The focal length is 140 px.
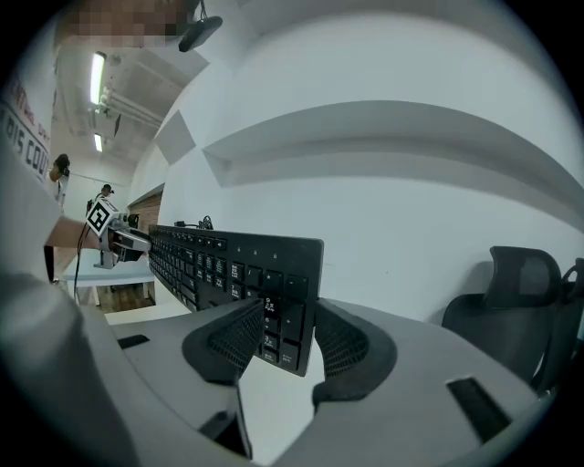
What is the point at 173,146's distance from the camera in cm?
56.1

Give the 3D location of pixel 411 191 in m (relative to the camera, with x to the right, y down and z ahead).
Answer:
(0.368, -0.116, 0.333)

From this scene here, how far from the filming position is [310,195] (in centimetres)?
47.1

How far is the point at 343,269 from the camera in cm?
40.0

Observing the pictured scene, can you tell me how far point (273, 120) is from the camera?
0.382m

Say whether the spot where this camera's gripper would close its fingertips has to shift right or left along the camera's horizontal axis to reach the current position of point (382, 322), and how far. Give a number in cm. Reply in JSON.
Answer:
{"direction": "right", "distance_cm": 5.1}

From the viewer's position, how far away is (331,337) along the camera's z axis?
0.071 metres

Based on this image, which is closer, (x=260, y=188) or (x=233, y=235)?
(x=233, y=235)

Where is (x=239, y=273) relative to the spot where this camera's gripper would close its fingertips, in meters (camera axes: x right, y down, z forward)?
(-0.038, -0.016, 0.005)

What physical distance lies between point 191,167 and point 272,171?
0.391 meters

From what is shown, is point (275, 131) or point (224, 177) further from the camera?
point (224, 177)

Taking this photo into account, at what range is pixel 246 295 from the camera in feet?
0.353

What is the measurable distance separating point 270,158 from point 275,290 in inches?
23.25

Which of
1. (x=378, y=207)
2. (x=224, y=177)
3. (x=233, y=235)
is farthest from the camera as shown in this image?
(x=224, y=177)

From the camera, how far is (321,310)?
84mm

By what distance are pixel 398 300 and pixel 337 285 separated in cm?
19.4

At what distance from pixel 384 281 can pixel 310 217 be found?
307 millimetres

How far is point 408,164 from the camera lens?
34.0 centimetres

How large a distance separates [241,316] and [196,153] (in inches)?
29.87

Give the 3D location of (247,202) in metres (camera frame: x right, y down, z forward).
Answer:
(-0.193, -0.121, 0.590)

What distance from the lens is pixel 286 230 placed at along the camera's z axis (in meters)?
0.496

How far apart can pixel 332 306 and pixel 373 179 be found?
441 mm

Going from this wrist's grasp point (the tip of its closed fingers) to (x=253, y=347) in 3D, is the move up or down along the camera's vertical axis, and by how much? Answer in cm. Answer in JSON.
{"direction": "down", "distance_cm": 3.3}

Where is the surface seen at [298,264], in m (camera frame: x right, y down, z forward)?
(0.006, 0.025, 0.098)

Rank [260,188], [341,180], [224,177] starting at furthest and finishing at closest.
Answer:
1. [224,177]
2. [260,188]
3. [341,180]

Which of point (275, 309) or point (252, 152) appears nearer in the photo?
point (275, 309)

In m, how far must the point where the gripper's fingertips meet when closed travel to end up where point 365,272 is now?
0.358
